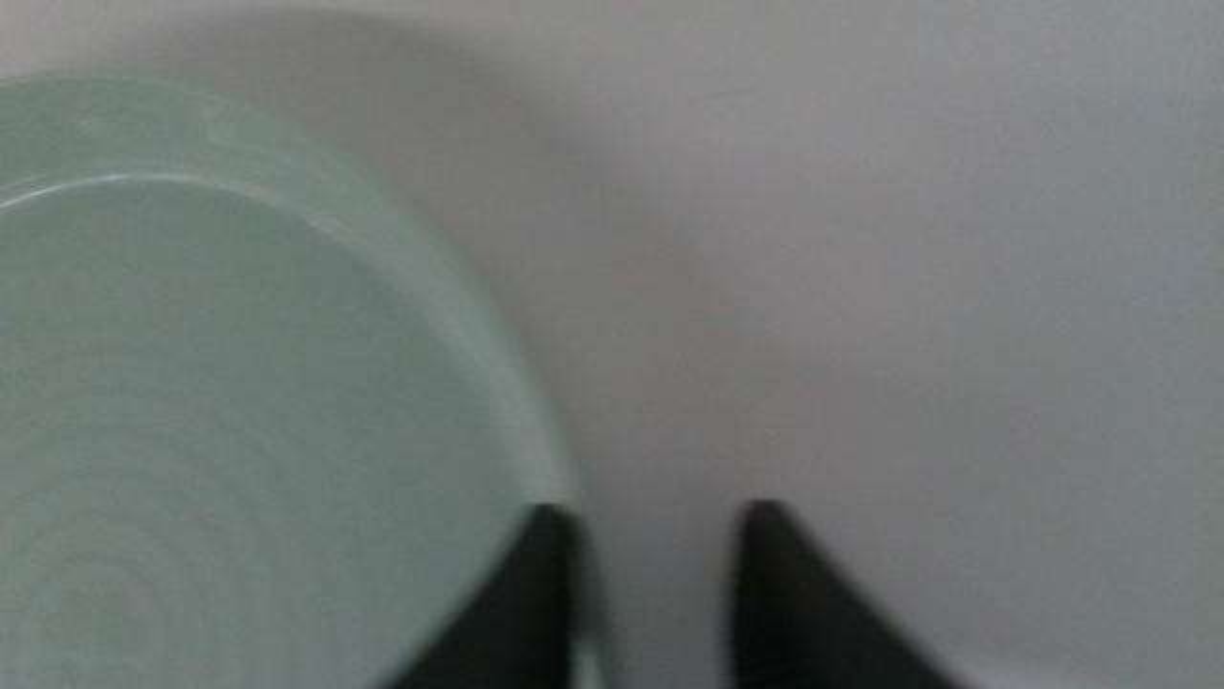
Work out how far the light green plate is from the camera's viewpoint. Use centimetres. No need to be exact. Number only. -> 13
